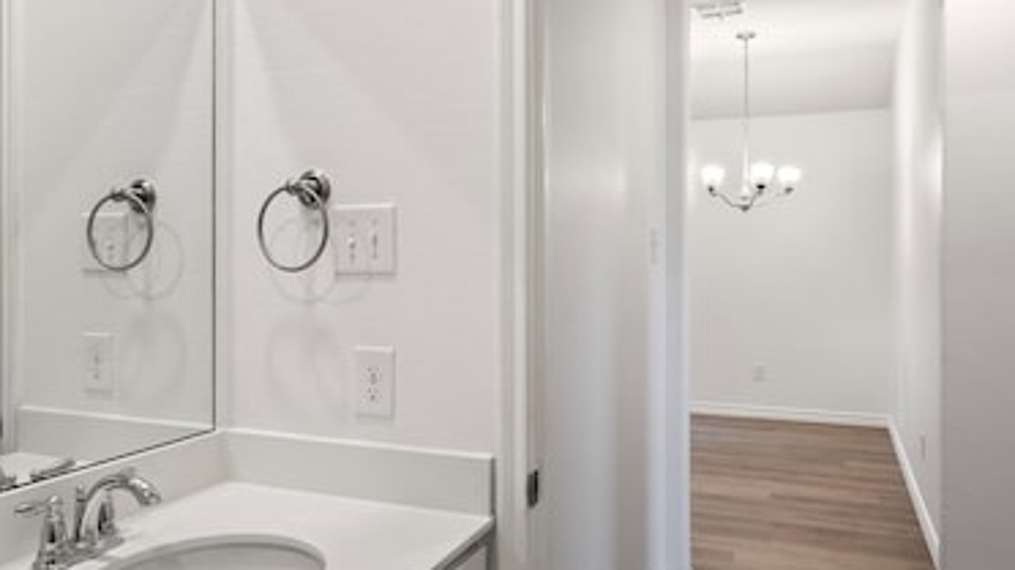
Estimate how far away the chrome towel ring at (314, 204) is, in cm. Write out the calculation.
Endpoints: (299, 174), (299, 273)
Actual size ≈ 17.7 cm
Size in the image = 273 - 174 = 99 px
Focal length ≈ 860 px
Distance = focal length * actual size / size in the image = 860 * 17.7 / 99 = 153.8 cm
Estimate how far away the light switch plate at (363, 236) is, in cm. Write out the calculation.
Endpoints: (363, 204), (363, 277)
Actual size ≈ 12.8 cm
Size in the image = 277 - 204 = 73 px
Distance = focal length * actual size / size in the image = 860 * 12.8 / 73 = 150.8 cm
